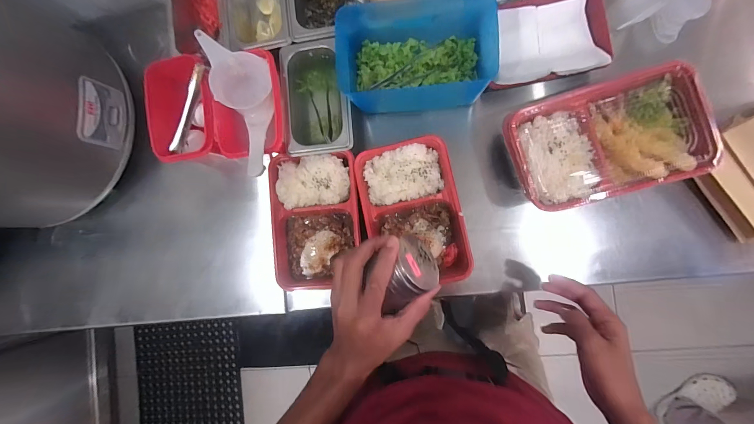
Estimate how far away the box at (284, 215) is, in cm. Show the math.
Endpoints: (286, 154), (294, 291)
Real size ≈ 22.4 cm
Size in pixels = √((294 - 286)² + (291 - 154)²) = 137 px
Focal length ≈ 320 px
Distance from the camera = focal length · real size / size in pixels = 320 · 22.4 / 137 = 52.3 cm
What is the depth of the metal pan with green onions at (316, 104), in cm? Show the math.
Endpoints: (311, 41), (321, 153)
Real size ≈ 18.0 cm
Size in pixels = √((321 - 311)² + (153 - 41)²) = 112 px
Distance from the camera = focal length · real size / size in pixels = 320 · 18.0 / 112 = 51.4 cm
